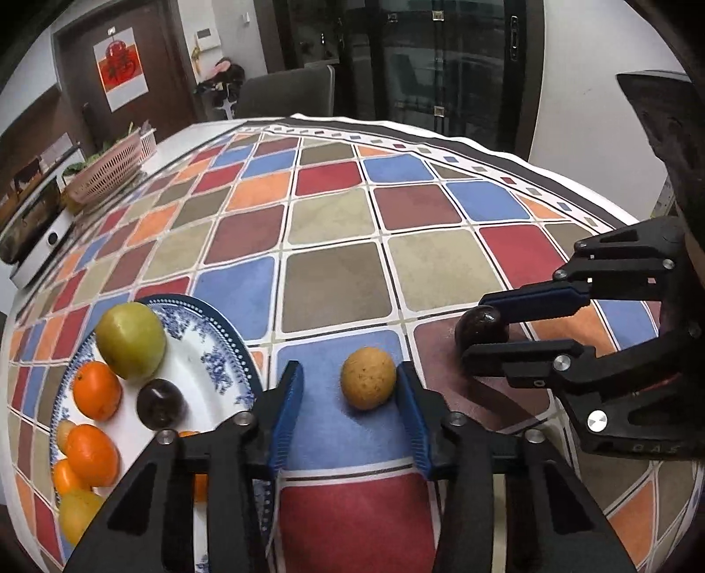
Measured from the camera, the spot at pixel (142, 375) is 0.121m away.
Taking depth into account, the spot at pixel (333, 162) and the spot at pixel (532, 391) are 0.294m apart.
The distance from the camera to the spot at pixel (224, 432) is 0.068m.
